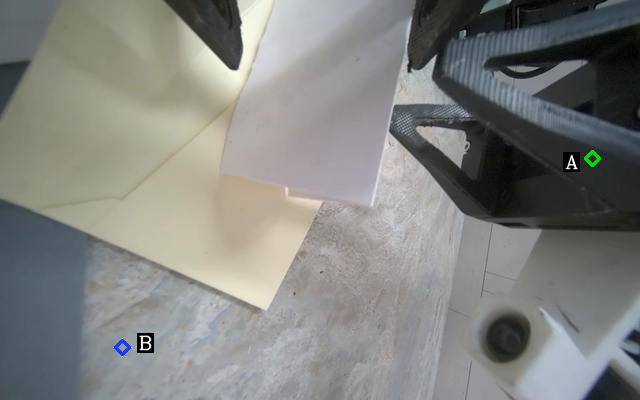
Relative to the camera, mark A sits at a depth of 7.0 cm.
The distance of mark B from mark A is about 18.9 cm.
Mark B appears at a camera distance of 9.7 cm.
